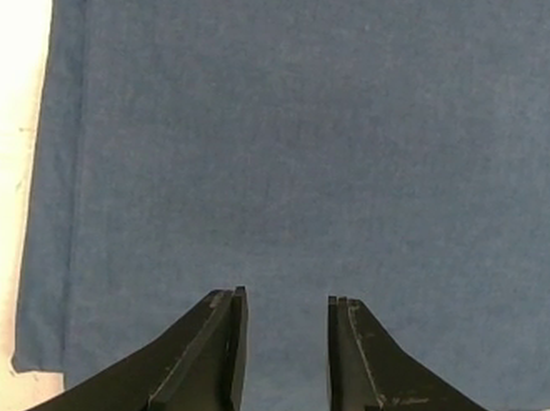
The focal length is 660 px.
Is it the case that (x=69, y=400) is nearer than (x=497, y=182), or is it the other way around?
(x=69, y=400)

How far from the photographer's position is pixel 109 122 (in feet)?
1.000

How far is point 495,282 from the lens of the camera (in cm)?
39.2

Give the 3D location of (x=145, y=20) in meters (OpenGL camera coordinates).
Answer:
(-0.057, 0.082, -0.296)

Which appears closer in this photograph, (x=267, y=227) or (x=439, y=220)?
(x=267, y=227)

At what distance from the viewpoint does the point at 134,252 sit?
32.6 centimetres

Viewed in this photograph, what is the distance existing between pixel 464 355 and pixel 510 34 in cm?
19.1

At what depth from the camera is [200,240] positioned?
333mm

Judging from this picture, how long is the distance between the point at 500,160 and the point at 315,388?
169 millimetres

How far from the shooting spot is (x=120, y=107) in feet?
0.999

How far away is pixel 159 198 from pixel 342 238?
0.101 meters

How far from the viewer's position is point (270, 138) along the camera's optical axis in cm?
32.7

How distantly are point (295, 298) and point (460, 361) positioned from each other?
120 mm

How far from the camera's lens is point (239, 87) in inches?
12.44

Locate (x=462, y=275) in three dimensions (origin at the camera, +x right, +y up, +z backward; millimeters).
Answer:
(112, -42, -384)

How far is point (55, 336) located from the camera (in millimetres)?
330

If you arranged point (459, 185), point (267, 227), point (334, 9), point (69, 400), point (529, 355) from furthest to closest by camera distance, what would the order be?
point (529, 355)
point (459, 185)
point (267, 227)
point (334, 9)
point (69, 400)

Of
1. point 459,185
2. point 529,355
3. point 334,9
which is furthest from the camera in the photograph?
point 529,355

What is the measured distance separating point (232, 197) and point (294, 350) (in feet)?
0.321

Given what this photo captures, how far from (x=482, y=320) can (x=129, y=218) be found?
0.222 meters

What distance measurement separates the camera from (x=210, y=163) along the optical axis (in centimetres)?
32.3

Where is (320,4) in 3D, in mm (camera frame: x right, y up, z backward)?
(22, 95, -314)

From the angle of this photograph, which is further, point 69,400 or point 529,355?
point 529,355
